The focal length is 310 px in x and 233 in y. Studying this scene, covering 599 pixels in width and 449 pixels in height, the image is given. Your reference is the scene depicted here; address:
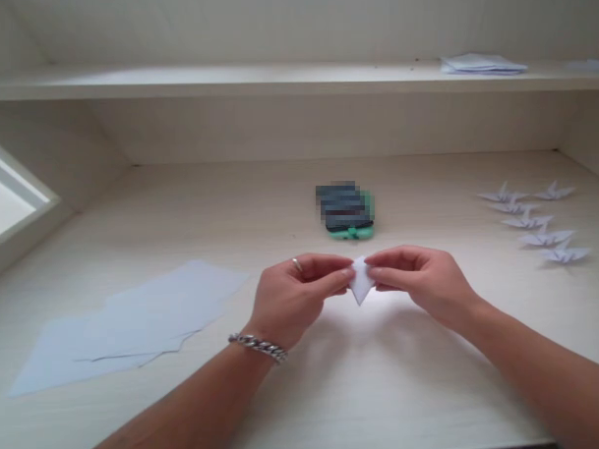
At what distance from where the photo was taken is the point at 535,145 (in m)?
0.653

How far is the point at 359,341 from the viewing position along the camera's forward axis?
1.050 ft

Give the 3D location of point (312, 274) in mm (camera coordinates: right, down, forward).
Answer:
(15, 71, 330)

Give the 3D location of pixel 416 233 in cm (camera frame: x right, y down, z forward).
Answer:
(17.7, 1.9, 44.5)

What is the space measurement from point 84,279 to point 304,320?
324mm

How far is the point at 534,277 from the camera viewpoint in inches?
13.35

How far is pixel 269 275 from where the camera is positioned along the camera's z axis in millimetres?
305

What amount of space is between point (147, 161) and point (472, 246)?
70.8 cm

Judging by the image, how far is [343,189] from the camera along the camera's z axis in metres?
0.550

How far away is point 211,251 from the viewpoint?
19.61 inches

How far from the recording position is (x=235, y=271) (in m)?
0.443

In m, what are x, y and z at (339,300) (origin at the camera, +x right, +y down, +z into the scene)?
(0.049, 0.123, 0.373)

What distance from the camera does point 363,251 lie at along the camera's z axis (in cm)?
43.1

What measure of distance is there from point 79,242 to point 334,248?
380 mm

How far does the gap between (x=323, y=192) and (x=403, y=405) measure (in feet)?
1.359

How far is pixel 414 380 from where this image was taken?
0.271 m
